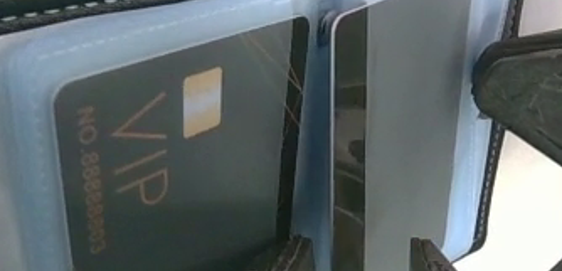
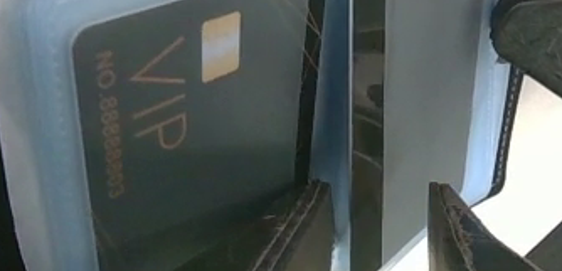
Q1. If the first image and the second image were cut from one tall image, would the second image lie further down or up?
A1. down

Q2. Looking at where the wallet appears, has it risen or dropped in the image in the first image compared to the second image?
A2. dropped

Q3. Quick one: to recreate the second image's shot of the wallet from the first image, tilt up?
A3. no

